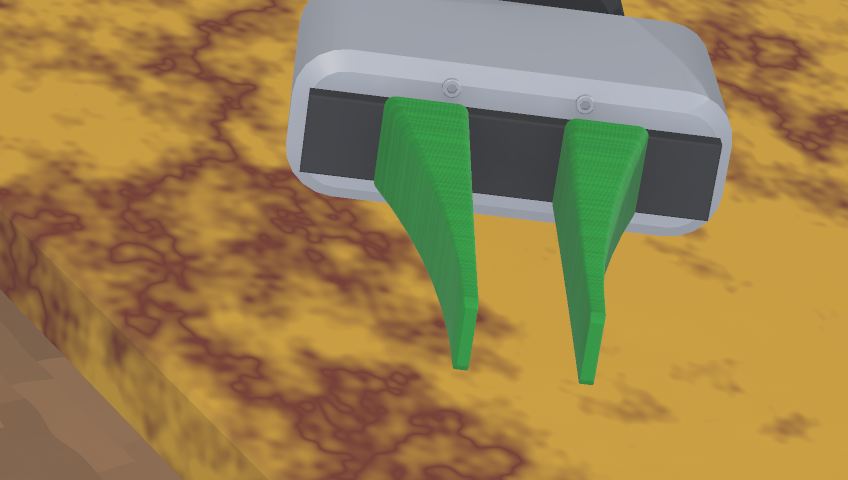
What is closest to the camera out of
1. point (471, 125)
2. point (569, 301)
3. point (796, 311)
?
point (569, 301)

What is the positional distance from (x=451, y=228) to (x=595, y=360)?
0.051 metres

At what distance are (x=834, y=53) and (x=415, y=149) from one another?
0.464 metres

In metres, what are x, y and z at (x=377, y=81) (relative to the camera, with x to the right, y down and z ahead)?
(-0.012, -0.040, 0.690)

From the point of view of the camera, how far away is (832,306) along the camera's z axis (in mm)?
920

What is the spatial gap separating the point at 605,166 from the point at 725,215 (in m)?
0.300

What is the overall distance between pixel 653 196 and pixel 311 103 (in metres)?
0.090

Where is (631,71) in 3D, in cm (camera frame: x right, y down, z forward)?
(5.3, -4.3, 70.4)

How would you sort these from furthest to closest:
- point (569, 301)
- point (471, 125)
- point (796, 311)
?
point (796, 311) > point (471, 125) > point (569, 301)

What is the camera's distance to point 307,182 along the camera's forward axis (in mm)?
703

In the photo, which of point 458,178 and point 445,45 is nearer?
point 458,178

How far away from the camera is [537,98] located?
69.2cm

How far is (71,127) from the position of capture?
91.1cm

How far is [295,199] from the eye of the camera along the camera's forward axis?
2.964ft

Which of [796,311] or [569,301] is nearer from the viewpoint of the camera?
[569,301]

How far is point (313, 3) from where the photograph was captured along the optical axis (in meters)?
0.735

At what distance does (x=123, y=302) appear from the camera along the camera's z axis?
830 millimetres

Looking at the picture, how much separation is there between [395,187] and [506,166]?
33mm

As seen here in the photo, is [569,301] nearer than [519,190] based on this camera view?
Yes

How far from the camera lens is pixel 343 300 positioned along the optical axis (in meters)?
0.857

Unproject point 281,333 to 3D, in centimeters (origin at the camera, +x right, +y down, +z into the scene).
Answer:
(-4.3, 2.9, 83.4)

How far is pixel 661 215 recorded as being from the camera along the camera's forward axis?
0.699m

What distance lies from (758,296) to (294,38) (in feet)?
0.666
